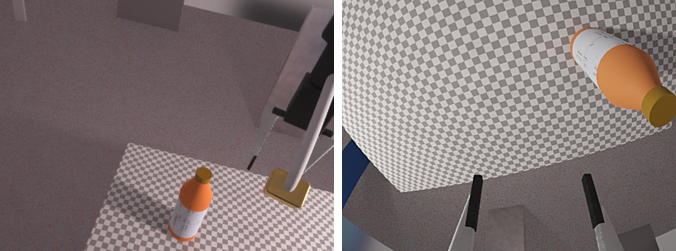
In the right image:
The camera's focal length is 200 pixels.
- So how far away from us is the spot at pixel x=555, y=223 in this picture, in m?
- Approx. 2.081 meters.
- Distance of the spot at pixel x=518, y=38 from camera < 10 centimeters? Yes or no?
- No.
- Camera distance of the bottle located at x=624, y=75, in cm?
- Approx. 13.9 centimeters.
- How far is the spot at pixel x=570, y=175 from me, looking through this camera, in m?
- Approx. 1.543 meters.
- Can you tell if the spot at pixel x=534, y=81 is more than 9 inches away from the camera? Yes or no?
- Yes.
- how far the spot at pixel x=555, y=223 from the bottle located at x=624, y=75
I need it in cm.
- Approx. 232.7 centimeters.
